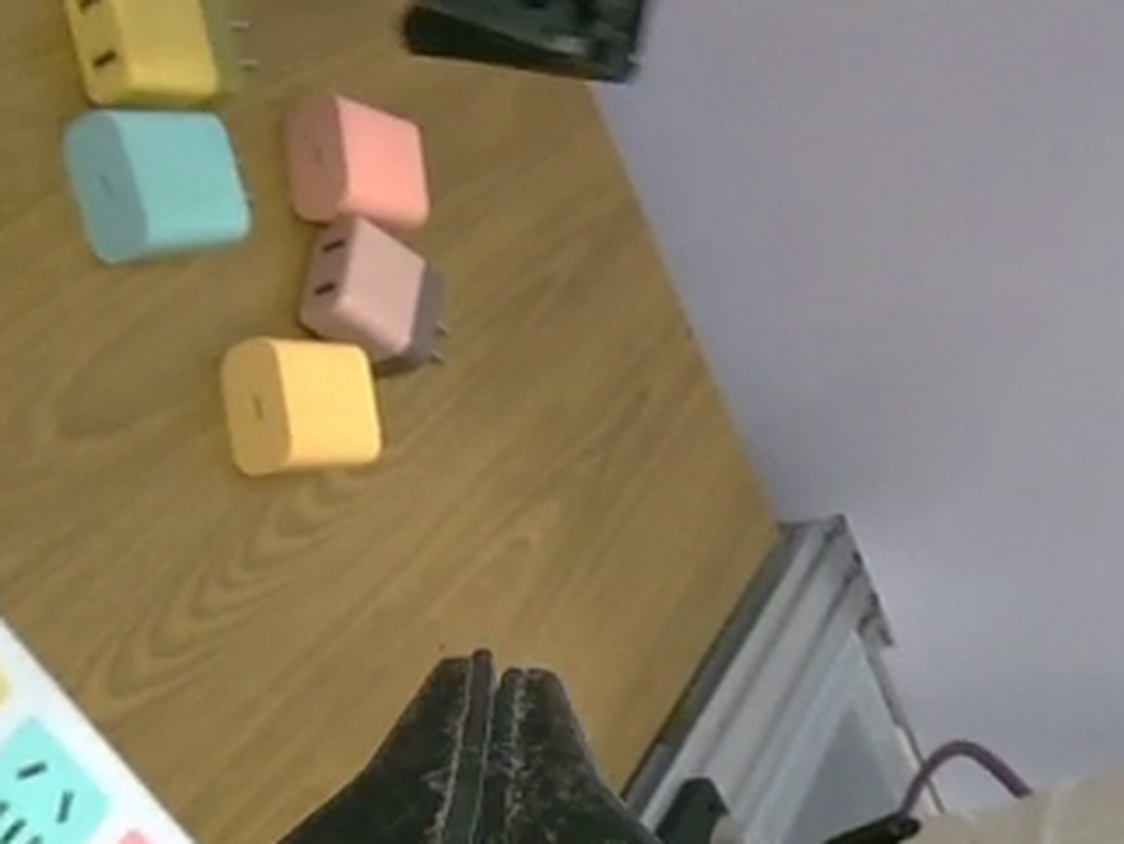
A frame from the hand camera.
Prompt: To make the teal plug near (159, 187)'s bounding box enclose the small pink block near (351, 152) as well, do you extend it on the right or left side?
Response: Right.

Prompt: Working right-to-left across the frame, which of the teal plug near (159, 187) and the small pink block near (351, 152) gets handled last, the small pink block near (351, 152) or the teal plug near (159, 187)?
Response: The teal plug.

Prompt: Is the yellow plug near (148, 36) lost if only the right half of the frame is kept?
Response: Yes.

Prompt: Would cropping away the right half of the photo leave the yellow plug near (148, 36) in it?
Response: Yes.

